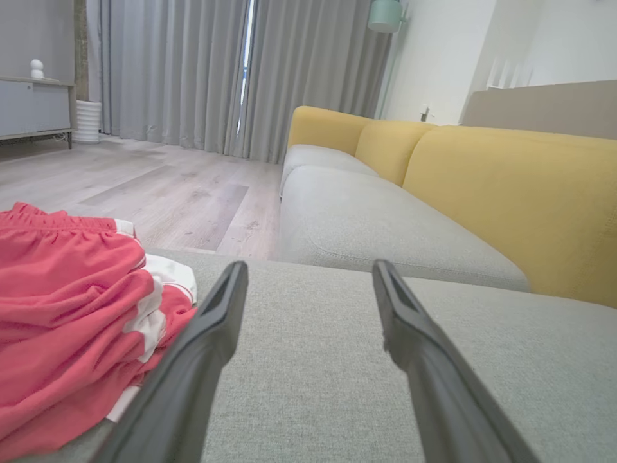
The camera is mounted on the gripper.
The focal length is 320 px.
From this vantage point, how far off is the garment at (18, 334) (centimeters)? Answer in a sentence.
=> The garment at (18, 334) appears at a camera distance of 17.1 cm.
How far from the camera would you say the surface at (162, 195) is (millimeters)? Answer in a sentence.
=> The distance between the lens and the surface at (162, 195) is 1861 mm.
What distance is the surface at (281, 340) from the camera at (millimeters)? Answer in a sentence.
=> The surface at (281, 340) sits 286 mm from the camera.
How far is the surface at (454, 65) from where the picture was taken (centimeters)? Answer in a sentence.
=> The estimated depth of the surface at (454, 65) from the camera is 196.4 cm.
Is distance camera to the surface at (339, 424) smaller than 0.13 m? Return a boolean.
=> False
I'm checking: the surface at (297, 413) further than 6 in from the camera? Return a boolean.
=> True
